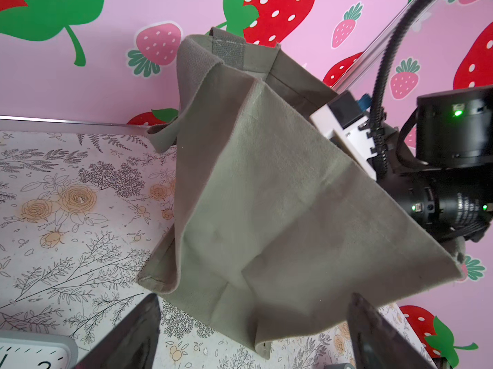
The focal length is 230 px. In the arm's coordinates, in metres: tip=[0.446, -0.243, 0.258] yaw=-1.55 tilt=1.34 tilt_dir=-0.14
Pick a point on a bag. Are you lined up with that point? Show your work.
Bag: at (274, 190)
Spot straight below the gripper: below the image
Error right in the image: about 0.042 m
Error up in the image: about 0.106 m
Image right, in the arm's axes = (cos(yaw), sin(yaw)) = (cos(-1.55), sin(-1.55)) = (0.021, -1.000)
Image up, in the arm's axes = (-sin(yaw), cos(yaw)) = (1.000, 0.021)
Move = error right * image right + error up * image up = 0.042 * (0.021, -1.000) + 0.106 * (1.000, 0.021) = (0.107, -0.040) m
Goal = tip + move = (0.446, -0.243) + (0.107, -0.040) = (0.553, -0.283) m
Distance to move = sqrt(0.107^2 + (-0.040)^2) = 0.114 m
Lined up (within 0.02 m)? 0.114 >= 0.02, so no
